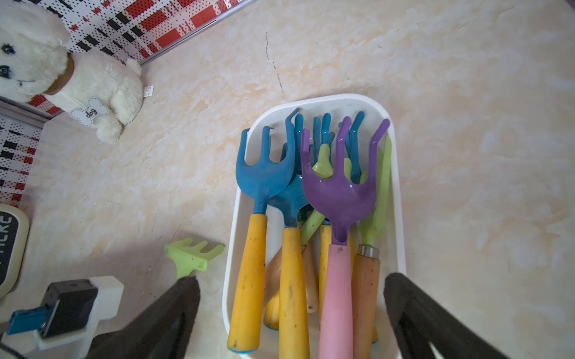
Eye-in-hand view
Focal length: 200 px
TCP to the wooden handle at (242, 337), side/vertical/depth components, in cm?
3.7 left; 8.4 down; 2.4 forward
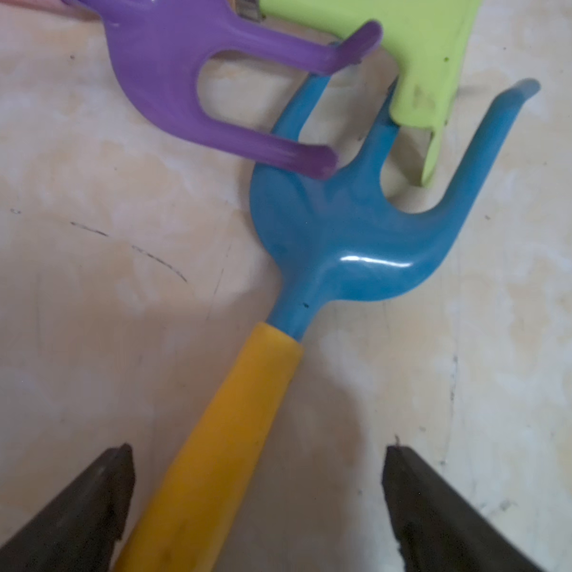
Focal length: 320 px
TCP to the handle at (179, 535), side/vertical/depth components, in cm?
2.0 left; 0.3 down; 1.6 back
